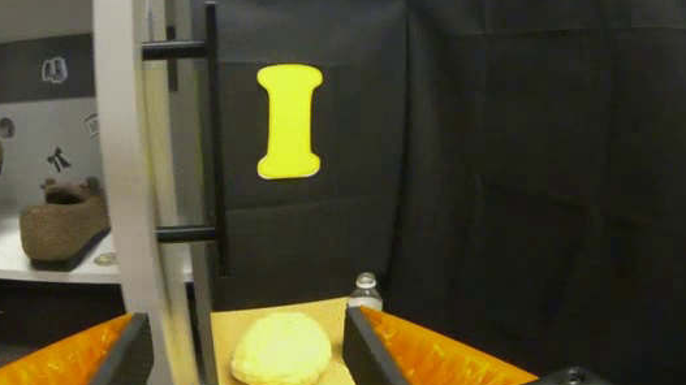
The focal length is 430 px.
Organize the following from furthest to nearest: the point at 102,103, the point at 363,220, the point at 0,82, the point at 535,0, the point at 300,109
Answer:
the point at 363,220
the point at 300,109
the point at 535,0
the point at 0,82
the point at 102,103

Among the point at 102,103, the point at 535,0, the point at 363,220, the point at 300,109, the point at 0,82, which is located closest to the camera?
the point at 102,103

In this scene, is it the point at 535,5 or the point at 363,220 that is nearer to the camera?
the point at 535,5

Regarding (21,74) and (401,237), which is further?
(401,237)

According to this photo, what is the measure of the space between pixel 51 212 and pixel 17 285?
0.43 metres

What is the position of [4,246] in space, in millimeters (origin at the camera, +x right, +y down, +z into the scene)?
(-436, 103, 418)

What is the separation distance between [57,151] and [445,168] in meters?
0.93

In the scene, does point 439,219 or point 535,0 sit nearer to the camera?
point 535,0

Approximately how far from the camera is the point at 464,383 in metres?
0.10

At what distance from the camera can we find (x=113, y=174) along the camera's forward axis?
5.81 inches

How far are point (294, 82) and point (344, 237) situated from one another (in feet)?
1.74

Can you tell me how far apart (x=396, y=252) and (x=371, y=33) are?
0.76m

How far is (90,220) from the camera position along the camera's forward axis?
45.9cm

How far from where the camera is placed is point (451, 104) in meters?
1.06

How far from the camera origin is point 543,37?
0.75 meters

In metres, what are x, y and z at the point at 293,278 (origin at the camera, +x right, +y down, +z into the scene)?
(-0.135, 0.291, 1.204)

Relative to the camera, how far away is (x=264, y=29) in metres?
0.96

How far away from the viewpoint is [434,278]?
1196 mm

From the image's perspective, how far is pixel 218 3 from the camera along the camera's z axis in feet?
2.91

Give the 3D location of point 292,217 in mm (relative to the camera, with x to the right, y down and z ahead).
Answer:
(-137, 80, 1142)

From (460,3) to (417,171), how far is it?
0.54 m

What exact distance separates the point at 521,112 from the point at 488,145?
0.13 m

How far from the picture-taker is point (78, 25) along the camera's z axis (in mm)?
534
